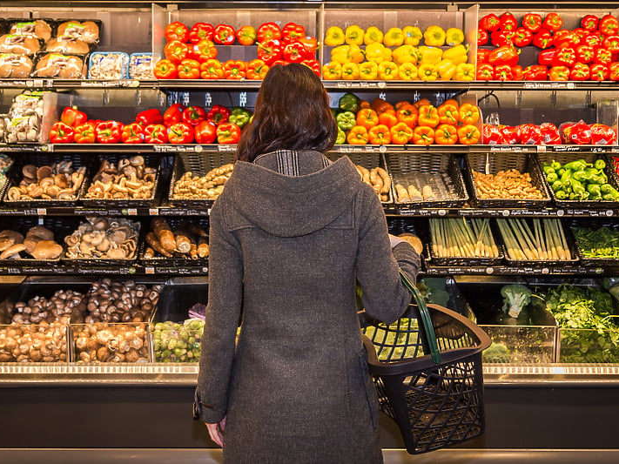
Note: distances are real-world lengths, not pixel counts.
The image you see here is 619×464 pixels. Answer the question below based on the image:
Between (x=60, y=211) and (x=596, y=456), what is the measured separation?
333 cm

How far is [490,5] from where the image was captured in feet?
12.4

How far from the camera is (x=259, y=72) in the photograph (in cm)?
365

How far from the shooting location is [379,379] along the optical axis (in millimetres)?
1919

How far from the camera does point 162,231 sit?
3798 mm

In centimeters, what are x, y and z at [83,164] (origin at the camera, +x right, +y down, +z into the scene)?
(-154, -45, 404)

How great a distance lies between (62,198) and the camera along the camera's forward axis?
3.60 metres

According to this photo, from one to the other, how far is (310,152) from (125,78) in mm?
2536

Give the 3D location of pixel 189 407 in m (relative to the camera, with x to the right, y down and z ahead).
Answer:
(-0.66, 0.96, 3.28)

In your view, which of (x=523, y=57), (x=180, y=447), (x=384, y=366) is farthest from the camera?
(x=523, y=57)

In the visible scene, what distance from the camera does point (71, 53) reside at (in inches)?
152

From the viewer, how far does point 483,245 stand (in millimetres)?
3897

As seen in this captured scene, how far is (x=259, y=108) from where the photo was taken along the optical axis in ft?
5.32

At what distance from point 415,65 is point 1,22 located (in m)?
2.79

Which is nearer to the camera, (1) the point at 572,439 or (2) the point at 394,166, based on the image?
(1) the point at 572,439

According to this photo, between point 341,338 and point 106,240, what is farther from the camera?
point 106,240

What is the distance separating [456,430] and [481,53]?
2.81 meters

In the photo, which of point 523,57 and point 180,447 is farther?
point 523,57

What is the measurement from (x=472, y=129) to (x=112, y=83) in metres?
2.19

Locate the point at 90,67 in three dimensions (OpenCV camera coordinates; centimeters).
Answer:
(-141, -106, 384)

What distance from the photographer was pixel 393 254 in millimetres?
1867

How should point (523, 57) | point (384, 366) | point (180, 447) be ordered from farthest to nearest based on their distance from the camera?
point (523, 57), point (180, 447), point (384, 366)

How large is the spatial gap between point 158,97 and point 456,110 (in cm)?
202
